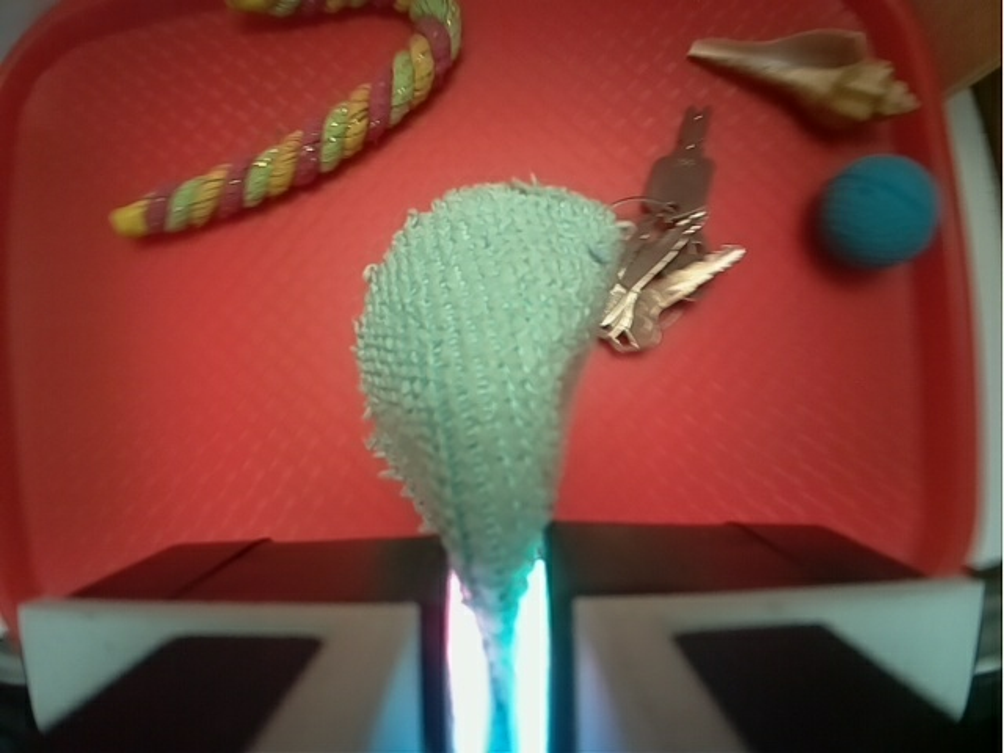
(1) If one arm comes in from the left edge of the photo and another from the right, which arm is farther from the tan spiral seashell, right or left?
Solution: left
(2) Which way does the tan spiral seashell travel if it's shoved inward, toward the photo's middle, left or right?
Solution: left
